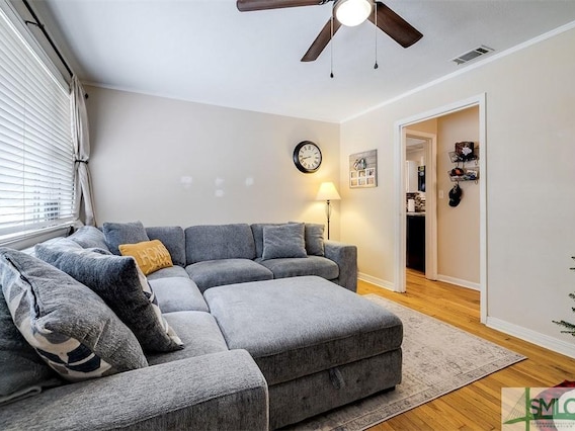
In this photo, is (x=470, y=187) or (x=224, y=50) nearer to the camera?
(x=224, y=50)

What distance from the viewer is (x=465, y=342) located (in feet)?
7.15

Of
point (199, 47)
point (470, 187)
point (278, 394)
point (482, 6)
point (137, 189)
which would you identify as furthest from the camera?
point (470, 187)

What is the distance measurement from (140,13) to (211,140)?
170 cm

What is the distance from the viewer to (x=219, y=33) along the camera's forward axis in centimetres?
208

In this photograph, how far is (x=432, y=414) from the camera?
1455mm

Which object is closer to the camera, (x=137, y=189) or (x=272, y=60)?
(x=272, y=60)

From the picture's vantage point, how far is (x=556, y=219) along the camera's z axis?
2.13m

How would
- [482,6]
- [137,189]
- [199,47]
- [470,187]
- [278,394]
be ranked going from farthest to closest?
[470,187] > [137,189] > [199,47] > [482,6] > [278,394]

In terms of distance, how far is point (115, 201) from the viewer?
9.98ft

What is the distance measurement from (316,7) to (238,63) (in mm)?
969

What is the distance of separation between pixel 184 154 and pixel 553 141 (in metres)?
3.54

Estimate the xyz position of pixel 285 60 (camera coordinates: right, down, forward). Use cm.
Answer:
(-2, -142, 248)

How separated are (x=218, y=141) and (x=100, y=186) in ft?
4.76

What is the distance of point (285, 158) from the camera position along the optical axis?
3.99 metres

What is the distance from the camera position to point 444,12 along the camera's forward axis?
189 centimetres

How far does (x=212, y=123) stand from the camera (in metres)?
3.50

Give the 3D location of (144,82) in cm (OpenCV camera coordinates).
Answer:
(-155, -144, 290)

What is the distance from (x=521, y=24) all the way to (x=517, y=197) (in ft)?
4.29

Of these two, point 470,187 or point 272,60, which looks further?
point 470,187

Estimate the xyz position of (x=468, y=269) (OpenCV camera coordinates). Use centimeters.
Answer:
(242, 73, 371)

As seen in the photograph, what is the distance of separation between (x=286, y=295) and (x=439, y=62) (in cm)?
255

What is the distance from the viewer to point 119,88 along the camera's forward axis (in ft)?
9.94
